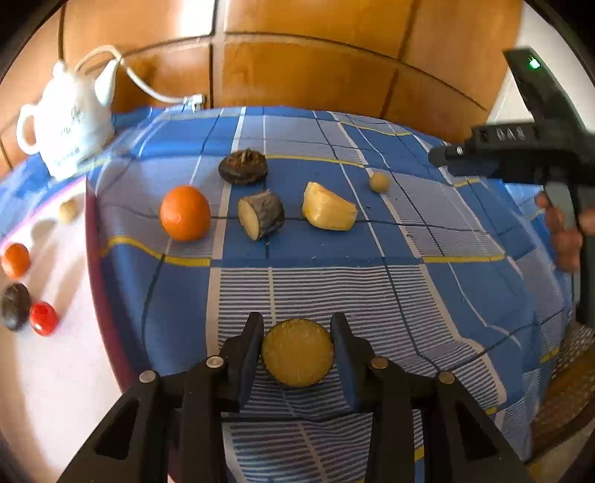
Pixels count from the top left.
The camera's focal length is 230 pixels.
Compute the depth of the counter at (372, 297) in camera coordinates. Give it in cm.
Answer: Estimated at 15.8 centimeters.
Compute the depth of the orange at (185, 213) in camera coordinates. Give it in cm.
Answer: Estimated at 14.2 centimeters.
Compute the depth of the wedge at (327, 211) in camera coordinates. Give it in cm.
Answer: Estimated at 17.9 centimeters.
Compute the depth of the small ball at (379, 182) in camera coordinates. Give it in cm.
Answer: Estimated at 23.5 centimeters.
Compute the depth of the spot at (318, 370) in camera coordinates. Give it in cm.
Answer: Estimated at 10.2 centimeters.
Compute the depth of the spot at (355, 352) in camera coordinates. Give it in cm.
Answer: Estimated at 8.7 centimeters.
